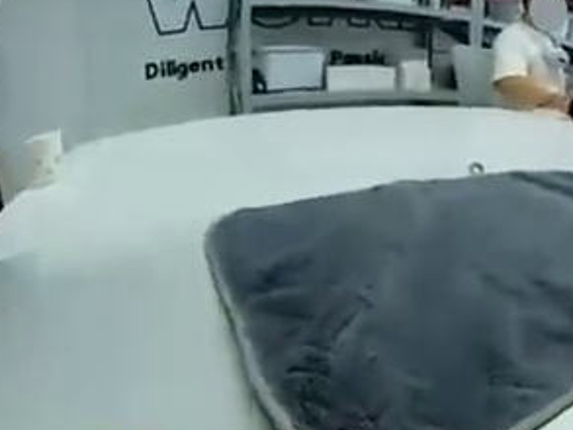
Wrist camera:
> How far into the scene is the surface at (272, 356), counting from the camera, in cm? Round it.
20 cm.
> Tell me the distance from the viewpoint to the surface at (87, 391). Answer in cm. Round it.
20 cm.
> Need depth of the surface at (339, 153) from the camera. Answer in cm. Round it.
66 cm.
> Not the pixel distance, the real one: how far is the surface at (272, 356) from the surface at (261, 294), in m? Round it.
0.06 m.
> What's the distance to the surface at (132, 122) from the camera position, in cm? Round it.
263 cm.
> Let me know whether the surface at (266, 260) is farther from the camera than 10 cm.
Yep.
